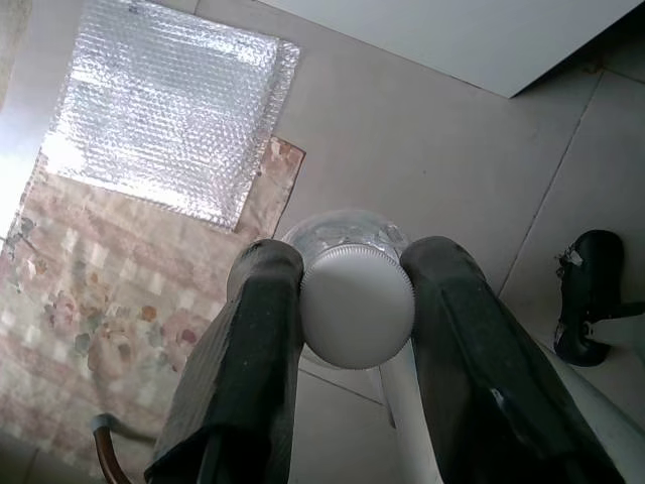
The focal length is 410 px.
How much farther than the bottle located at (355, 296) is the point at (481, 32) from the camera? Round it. around 14 inches
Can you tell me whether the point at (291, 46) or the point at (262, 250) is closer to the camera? the point at (262, 250)
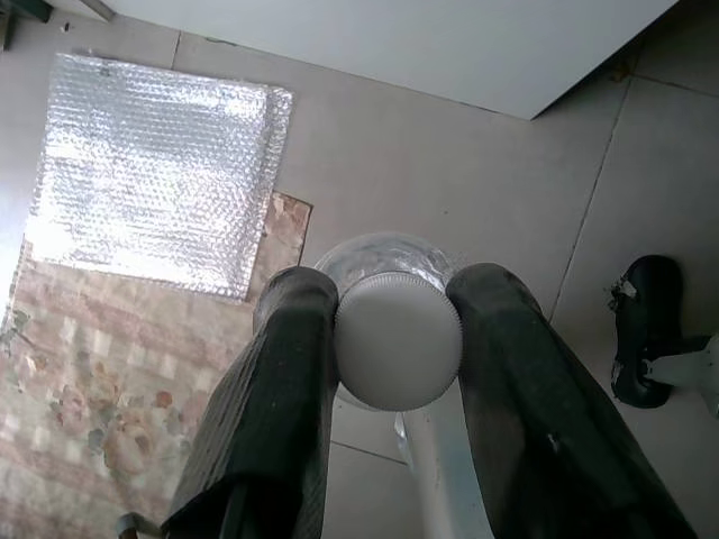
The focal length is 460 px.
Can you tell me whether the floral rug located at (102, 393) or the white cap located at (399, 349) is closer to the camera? the white cap
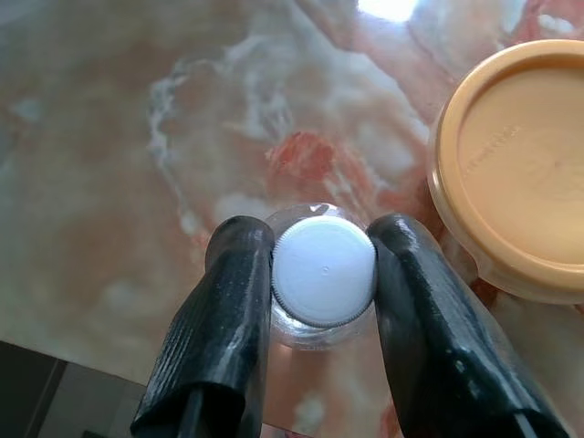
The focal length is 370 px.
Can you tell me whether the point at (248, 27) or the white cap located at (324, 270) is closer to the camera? the white cap located at (324, 270)
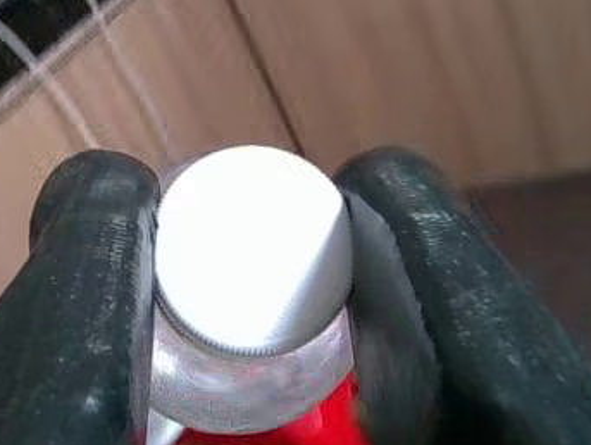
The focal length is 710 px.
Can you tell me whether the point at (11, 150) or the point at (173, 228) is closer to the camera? the point at (173, 228)
